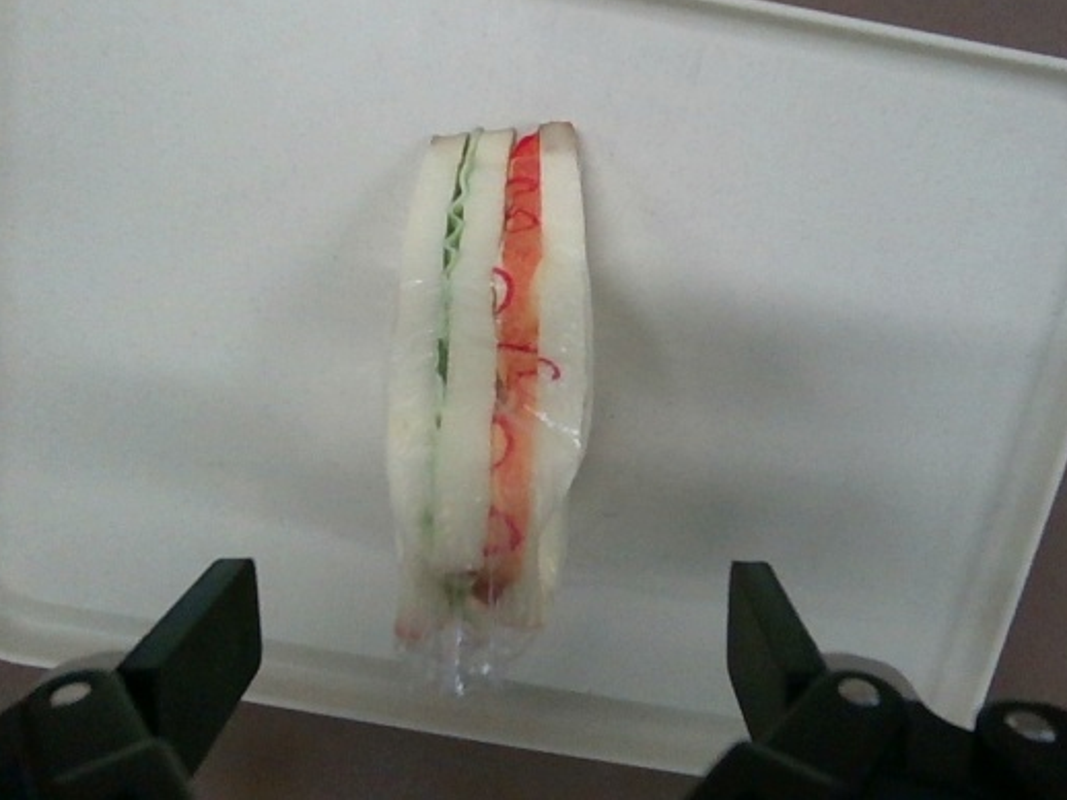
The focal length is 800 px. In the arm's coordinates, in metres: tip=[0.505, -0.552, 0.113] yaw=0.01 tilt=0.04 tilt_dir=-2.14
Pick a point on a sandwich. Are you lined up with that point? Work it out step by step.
Sandwich: at (489, 429)
Spot straight below the gripper: (509, 521)
Gap right in the picture ≈ -0.005 m
Gap up in the picture ≈ 0.019 m
Picture right, in the arm's axes = (cos(yaw), sin(yaw)) = (cos(0.01), sin(0.01)) = (1.000, 0.010)
Picture up, in the arm's axes = (-sin(yaw), cos(yaw)) = (-0.010, 1.000)
Move = gap right × picture right + gap up × picture up = -0.005 × (1.000, 0.010) + 0.019 × (-0.010, 1.000) = (-0.005, 0.019) m
Target = tip + move = (0.505, -0.552) + (-0.005, 0.019) = (0.500, -0.533) m
Distance to move = √((-0.005)² + 0.019²) = 0.01965 m
Lined up (within 0.02 m)? 0.01965 < 0.02, so yes
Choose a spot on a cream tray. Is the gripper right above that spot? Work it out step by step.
Cream tray: at (143, 184)
Spot straight below the gripper: (509, 521)
Gap right in the picture ≈ -0.125 m
Gap up in the picture ≈ 0.075 m
Picture right, in the arm's axes = (cos(yaw), sin(yaw)) = (cos(0.01), sin(0.01)) = (1.000, 0.010)
Picture up, in the arm's axes = (-sin(yaw), cos(yaw)) = (-0.010, 1.000)
Move = gap right × picture right + gap up × picture up = -0.125 × (1.000, 0.010) + 0.075 × (-0.010, 1.000) = (-0.126, 0.074) m
Target = tip + move = (0.505, -0.552) + (-0.126, 0.074) = (0.379, -0.478) m
Distance to move = √((-0.126)² + 0.074²) = 0.146 m
Lined up (within 0.02 m)? 0.146 ≥ 0.02, so no
